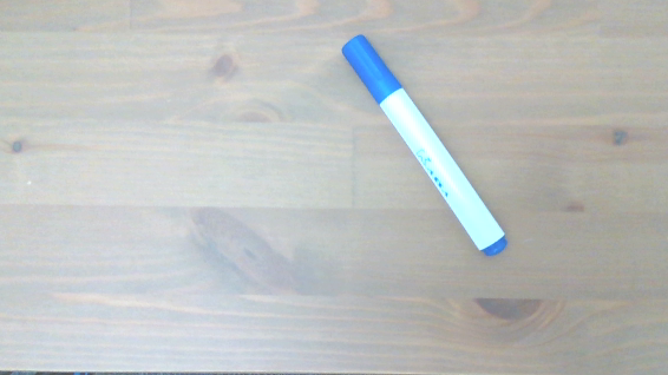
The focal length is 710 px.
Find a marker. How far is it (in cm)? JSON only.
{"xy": [380, 81], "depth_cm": 36.2}
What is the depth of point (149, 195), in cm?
37.5
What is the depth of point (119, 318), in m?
0.371
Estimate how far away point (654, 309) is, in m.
0.369
